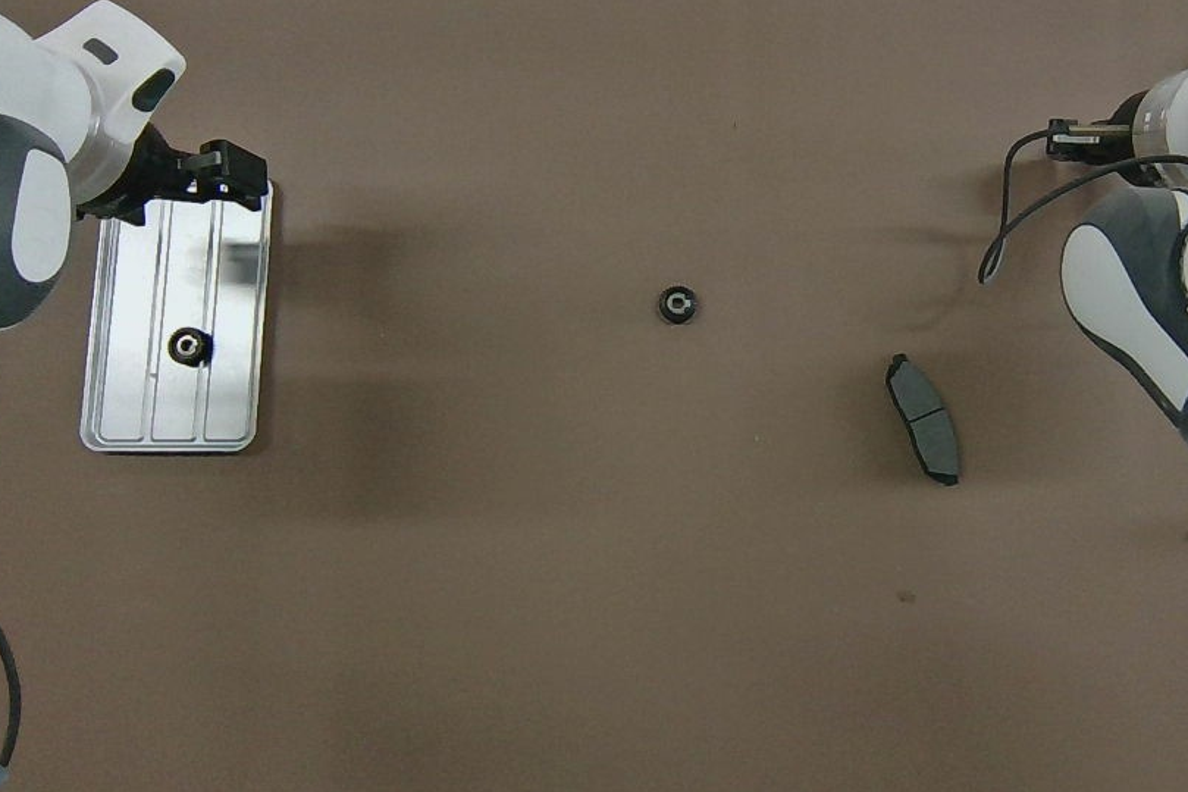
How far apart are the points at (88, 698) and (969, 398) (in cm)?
77.1
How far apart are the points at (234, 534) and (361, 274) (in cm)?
24.2
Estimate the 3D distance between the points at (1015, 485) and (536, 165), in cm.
50.3
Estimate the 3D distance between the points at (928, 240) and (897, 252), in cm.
3.0
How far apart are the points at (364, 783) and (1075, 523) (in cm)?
62.9
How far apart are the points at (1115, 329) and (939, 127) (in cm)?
36.4
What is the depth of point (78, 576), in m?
0.83
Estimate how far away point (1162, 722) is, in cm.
84.3
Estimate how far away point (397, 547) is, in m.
0.85
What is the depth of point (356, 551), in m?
0.85
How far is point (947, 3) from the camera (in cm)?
92.5
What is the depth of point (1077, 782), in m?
0.83
